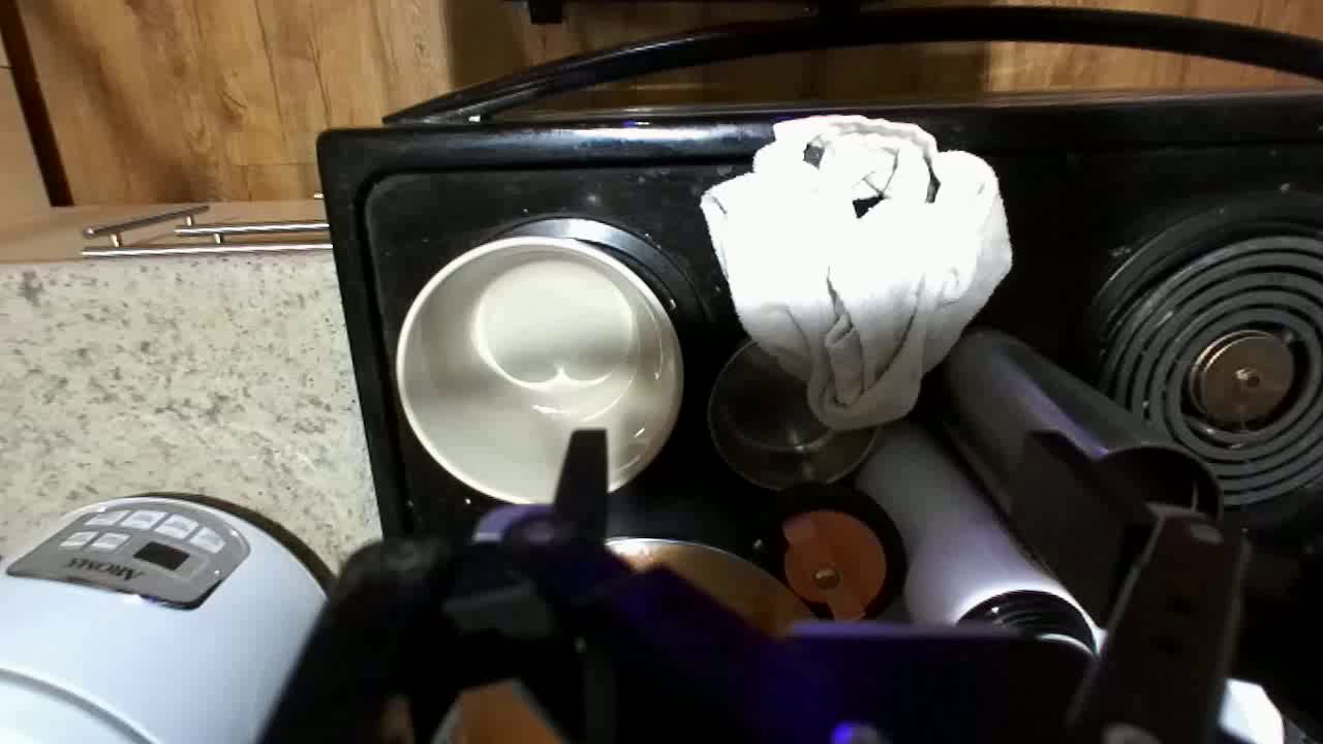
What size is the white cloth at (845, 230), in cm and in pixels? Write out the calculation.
Physical span ≈ 15.8 cm
Edge pixels: (767, 145), (952, 345)
Span in pixels = √((952 - 767)² + (345 - 145)²) = 272 px
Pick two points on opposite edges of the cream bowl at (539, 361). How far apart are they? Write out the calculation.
Physical span ≈ 15.6 cm
Edge pixels: (397, 391), (678, 343)
Span in pixels = √((678 - 397)² + (391 - 343)²) = 285 px
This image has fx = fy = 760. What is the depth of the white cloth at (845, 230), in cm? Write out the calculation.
Distance from the camera = focal length × physical span / span in pixels = 760 × 15.8 / 272 = 44.1 cm
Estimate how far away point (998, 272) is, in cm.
45.6
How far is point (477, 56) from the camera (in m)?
1.314
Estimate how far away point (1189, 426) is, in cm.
52.3
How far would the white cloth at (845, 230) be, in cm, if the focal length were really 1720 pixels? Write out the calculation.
Distance from the camera = focal length × physical span / span in pixels = 1720 × 15.8 / 272 = 99.9 cm
